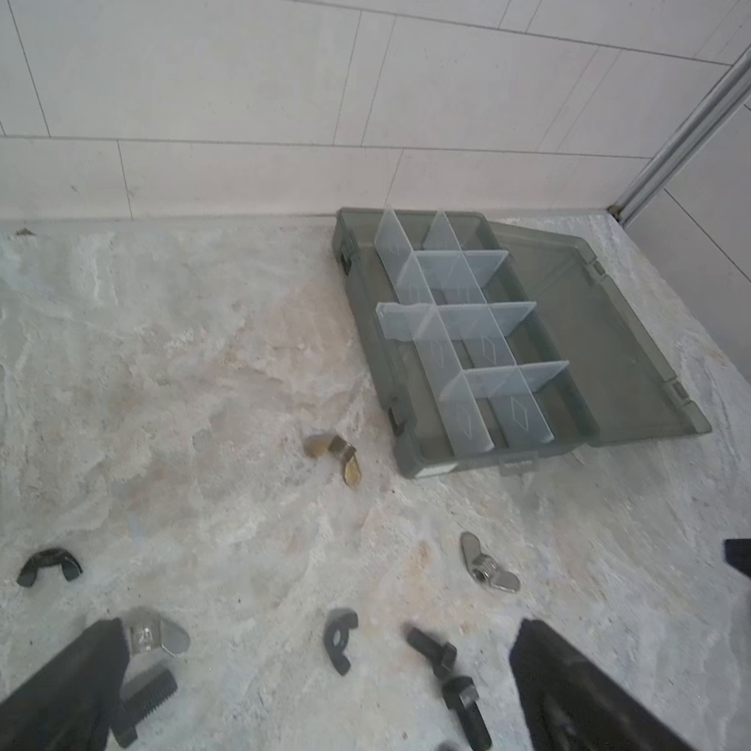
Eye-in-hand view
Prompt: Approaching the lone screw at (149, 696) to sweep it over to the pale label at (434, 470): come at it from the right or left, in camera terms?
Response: left

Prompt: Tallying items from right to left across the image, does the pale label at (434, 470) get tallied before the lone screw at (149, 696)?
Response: yes

